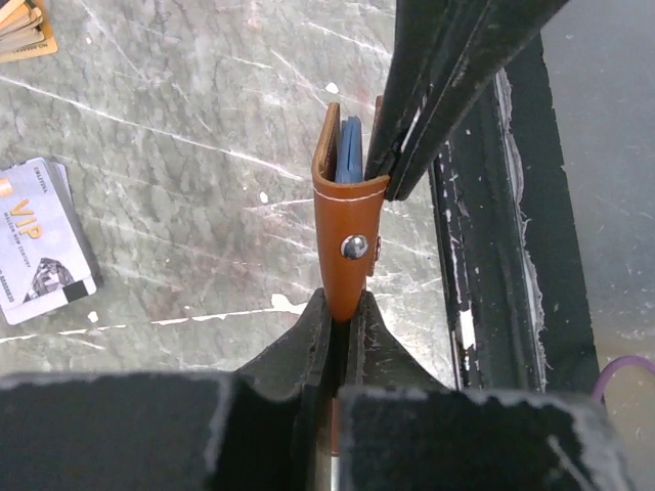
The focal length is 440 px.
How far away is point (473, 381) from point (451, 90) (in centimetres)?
30.5

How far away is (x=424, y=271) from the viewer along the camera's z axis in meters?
0.349

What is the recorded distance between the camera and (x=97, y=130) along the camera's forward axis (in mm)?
333

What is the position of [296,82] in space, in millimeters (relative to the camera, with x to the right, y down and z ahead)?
(-24, -130, 357)

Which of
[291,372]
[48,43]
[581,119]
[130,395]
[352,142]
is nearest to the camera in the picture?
[130,395]

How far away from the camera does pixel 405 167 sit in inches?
3.94

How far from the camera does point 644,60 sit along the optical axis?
0.402 meters

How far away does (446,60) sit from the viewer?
8.0cm

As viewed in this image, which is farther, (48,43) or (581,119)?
(581,119)

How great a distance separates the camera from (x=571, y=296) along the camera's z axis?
0.355 m

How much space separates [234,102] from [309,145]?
6.5cm

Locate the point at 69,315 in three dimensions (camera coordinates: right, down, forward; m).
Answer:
(-0.174, 0.048, 0.314)

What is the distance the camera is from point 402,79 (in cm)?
8.5

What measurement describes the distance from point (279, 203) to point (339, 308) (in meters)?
0.235

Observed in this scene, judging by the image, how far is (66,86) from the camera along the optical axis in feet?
1.098

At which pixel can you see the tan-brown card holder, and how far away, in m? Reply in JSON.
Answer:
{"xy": [348, 220], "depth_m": 0.101}

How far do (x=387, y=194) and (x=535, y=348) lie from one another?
0.986ft

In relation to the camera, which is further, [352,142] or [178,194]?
[178,194]
